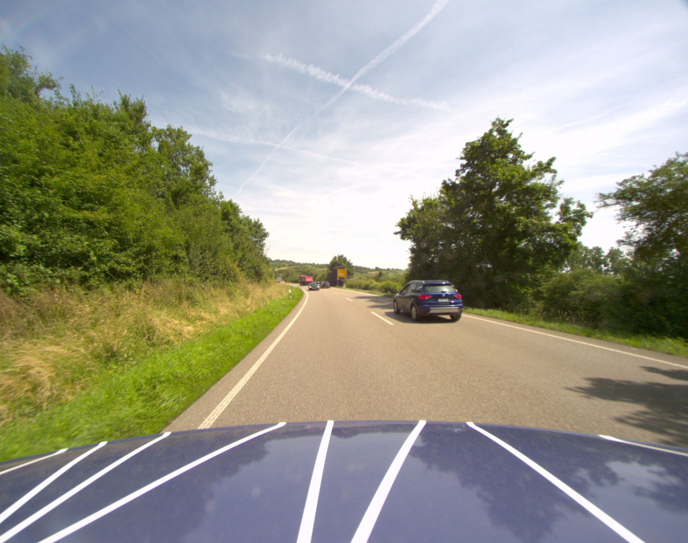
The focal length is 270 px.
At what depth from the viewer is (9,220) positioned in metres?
6.06

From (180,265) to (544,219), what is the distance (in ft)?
58.3

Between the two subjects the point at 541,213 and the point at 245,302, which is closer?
the point at 541,213

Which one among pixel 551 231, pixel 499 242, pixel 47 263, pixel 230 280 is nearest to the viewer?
pixel 47 263

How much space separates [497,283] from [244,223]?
40.0 meters

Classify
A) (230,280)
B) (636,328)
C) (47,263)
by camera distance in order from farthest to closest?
1. (230,280)
2. (636,328)
3. (47,263)

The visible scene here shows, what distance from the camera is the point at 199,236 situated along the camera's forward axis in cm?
1577

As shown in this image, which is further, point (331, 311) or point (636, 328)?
point (331, 311)

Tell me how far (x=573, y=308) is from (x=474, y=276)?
2318 cm

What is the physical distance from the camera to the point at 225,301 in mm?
13413

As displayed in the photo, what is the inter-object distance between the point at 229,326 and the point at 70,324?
4768 mm

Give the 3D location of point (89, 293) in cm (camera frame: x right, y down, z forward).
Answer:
(-772, 66, 781)

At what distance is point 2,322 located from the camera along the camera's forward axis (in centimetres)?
511

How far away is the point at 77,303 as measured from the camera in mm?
7063

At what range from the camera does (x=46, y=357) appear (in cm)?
472

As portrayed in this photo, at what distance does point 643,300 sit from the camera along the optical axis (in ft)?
27.1

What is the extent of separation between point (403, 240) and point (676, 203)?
18019mm

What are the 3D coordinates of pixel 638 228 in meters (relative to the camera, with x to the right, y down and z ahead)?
(10.02, -1.45, 9.91)

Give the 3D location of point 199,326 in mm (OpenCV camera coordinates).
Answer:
(-4877, 1840, 8781)

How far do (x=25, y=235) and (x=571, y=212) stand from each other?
20.1 meters

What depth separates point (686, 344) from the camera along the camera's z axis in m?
7.25

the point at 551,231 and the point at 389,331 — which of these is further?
the point at 551,231

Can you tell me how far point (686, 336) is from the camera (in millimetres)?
7330
